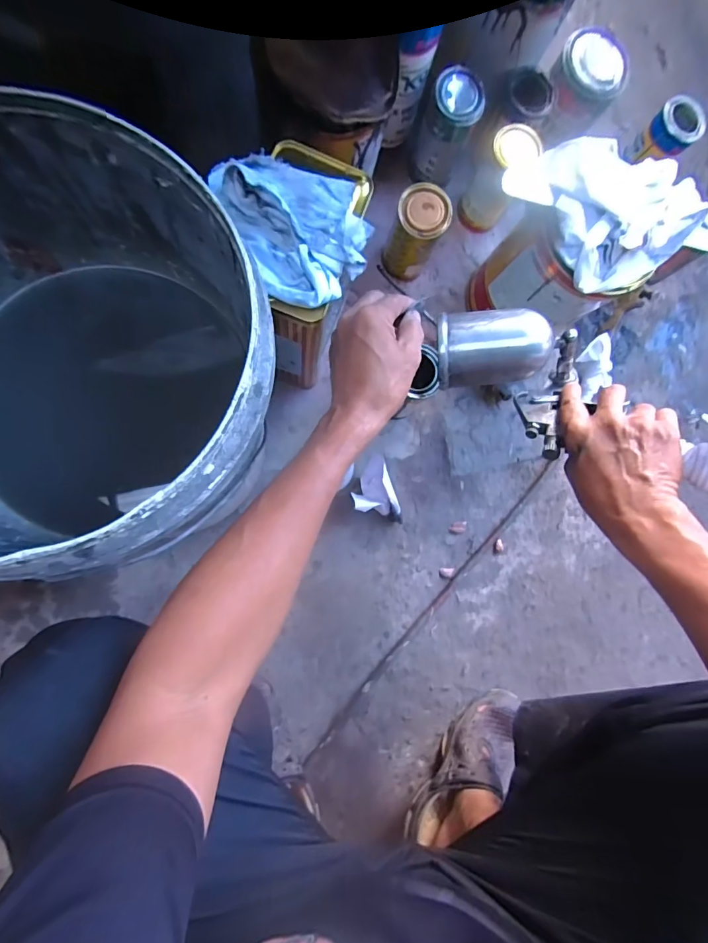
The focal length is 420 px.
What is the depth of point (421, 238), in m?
0.597
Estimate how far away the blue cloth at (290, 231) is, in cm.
40.6
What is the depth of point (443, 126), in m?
0.596
